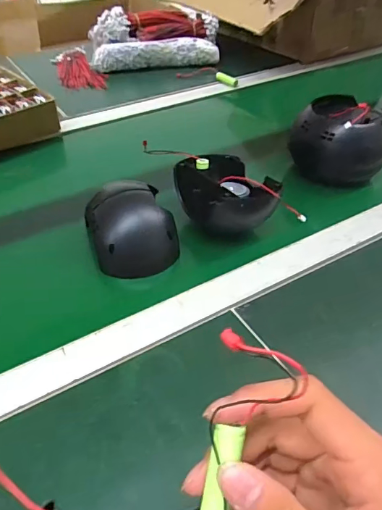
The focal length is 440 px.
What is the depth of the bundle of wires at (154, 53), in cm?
95.0
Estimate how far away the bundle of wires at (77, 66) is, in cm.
92.6
